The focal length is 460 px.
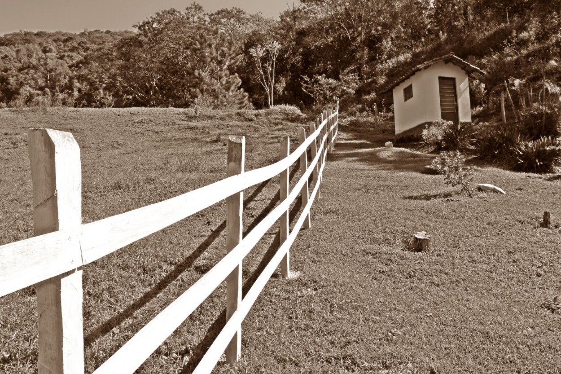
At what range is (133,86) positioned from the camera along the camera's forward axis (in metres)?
44.8

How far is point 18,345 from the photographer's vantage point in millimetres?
3346

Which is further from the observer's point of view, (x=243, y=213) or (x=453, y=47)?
(x=453, y=47)

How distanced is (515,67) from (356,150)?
30.7 feet

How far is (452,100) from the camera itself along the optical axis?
21141 millimetres

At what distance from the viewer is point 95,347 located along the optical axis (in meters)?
3.39

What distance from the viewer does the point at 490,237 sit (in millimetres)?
6566

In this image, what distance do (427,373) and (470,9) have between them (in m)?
41.1

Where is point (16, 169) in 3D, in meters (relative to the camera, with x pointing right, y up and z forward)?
(-7.24, 0.48, 12.70)

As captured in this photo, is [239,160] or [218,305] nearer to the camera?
[239,160]

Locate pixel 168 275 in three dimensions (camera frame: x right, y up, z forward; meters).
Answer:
(-1.20, -0.95, 4.95)

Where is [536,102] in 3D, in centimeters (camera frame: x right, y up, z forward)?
(1149, 378, 2075)

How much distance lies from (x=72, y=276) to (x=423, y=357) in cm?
292

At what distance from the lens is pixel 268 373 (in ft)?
10.7

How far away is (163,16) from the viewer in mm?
46906

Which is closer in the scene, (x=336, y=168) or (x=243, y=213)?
(x=243, y=213)

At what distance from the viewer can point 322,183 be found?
34.4 ft

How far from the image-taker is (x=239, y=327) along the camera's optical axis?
134 inches

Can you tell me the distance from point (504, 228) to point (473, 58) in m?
26.6

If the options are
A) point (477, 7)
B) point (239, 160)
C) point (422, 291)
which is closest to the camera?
point (239, 160)

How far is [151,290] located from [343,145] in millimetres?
14588

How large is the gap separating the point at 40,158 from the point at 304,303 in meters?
3.44

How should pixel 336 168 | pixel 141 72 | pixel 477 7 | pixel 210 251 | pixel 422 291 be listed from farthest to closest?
1. pixel 141 72
2. pixel 477 7
3. pixel 336 168
4. pixel 210 251
5. pixel 422 291
